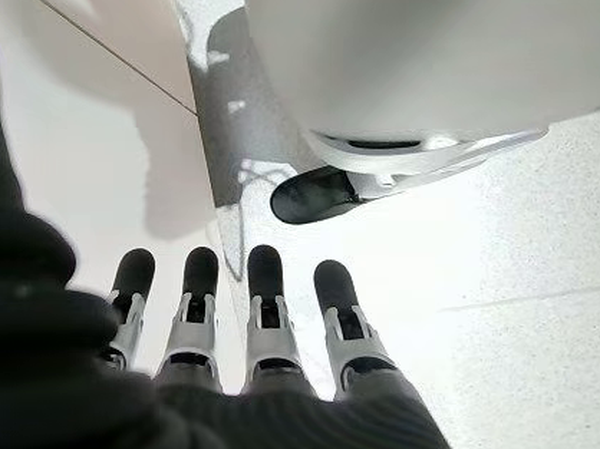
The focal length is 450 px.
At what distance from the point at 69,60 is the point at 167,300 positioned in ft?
0.588

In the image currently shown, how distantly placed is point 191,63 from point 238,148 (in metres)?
0.138

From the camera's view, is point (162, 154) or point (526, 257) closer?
point (162, 154)

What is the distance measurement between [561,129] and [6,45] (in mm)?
623

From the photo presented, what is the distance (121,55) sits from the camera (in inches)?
12.40

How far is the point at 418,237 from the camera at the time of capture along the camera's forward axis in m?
0.616

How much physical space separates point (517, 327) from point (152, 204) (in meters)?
0.483

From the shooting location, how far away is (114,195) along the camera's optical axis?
265 millimetres

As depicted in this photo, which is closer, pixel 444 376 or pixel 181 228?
pixel 181 228

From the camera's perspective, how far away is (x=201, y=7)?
1.952 feet

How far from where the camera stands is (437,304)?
620mm

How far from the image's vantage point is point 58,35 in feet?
0.745

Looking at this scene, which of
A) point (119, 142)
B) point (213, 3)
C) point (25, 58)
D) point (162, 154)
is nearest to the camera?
point (25, 58)

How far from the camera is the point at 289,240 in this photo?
0.610 meters

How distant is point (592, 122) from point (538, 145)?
6.5 centimetres

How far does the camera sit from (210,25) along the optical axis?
0.596 m

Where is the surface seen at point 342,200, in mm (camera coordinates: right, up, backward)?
(51, 32, -582)

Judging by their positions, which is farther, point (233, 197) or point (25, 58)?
point (233, 197)

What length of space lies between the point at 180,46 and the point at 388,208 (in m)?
0.333

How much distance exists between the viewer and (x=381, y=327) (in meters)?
0.619

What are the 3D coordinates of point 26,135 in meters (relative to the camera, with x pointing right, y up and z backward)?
(-0.123, 0.040, -0.185)

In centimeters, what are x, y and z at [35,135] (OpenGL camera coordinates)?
(-12.3, 4.1, -19.2)

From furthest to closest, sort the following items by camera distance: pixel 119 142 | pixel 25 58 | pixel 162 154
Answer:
pixel 162 154 → pixel 119 142 → pixel 25 58
